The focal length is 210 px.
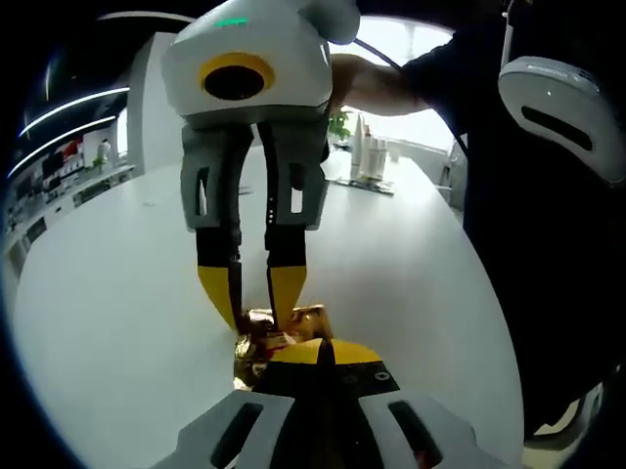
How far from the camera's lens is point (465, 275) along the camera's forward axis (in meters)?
0.20

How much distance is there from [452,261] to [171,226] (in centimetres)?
38.4

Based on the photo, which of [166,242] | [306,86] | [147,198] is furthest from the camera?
[147,198]

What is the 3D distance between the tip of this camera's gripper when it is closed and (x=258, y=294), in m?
0.06

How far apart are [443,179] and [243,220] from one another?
2.34 m

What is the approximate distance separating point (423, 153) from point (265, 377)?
8.155 ft

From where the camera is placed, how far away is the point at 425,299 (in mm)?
163

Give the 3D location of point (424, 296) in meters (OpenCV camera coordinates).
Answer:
(0.090, 0.045, 0.166)

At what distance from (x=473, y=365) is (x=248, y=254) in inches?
8.85

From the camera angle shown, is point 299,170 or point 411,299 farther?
point 411,299

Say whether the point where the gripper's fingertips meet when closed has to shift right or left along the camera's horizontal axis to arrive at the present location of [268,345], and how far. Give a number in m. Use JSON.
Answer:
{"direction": "left", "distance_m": 0.032}

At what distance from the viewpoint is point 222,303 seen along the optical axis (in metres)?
0.11

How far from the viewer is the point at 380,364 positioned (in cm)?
7.4

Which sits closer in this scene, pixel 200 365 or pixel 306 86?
pixel 306 86

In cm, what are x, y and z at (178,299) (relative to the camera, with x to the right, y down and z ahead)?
(-12.0, 4.4, 13.8)

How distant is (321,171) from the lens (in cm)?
10.9

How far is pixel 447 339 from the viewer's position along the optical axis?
12.5 centimetres

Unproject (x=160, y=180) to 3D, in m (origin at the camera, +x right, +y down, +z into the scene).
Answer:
(-0.532, -0.217, 0.501)

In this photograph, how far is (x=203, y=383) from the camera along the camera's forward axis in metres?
0.09

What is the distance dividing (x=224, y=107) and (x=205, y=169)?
0.04 meters

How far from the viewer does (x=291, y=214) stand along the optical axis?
0.364ft

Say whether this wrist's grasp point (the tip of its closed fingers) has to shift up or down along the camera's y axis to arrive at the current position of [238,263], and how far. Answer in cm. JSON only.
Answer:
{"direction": "up", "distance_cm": 4.0}

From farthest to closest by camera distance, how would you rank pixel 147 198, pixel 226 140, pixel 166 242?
pixel 147 198 → pixel 166 242 → pixel 226 140

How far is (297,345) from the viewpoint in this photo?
0.09 metres

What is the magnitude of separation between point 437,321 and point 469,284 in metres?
0.08

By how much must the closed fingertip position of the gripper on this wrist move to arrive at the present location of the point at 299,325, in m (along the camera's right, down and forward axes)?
(-0.013, 0.003, 0.008)

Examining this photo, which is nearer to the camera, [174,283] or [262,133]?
[262,133]
